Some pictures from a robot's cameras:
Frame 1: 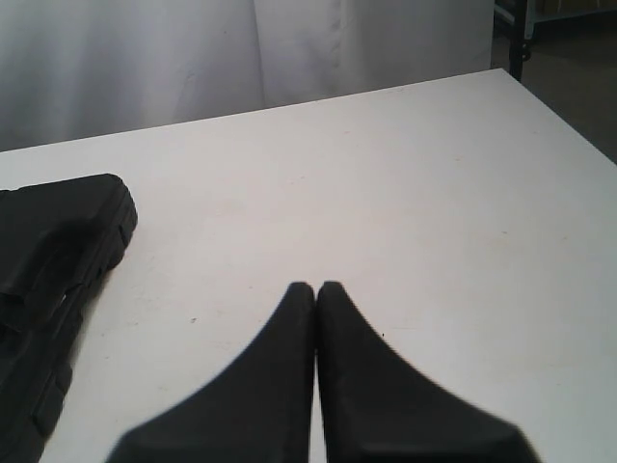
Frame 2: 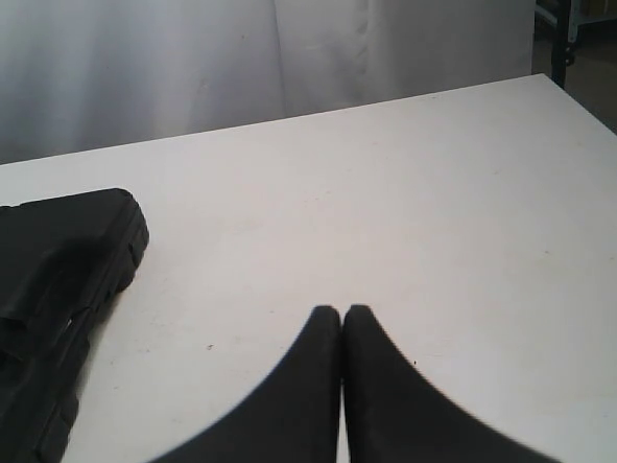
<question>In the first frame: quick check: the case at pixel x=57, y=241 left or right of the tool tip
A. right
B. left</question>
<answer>B</answer>
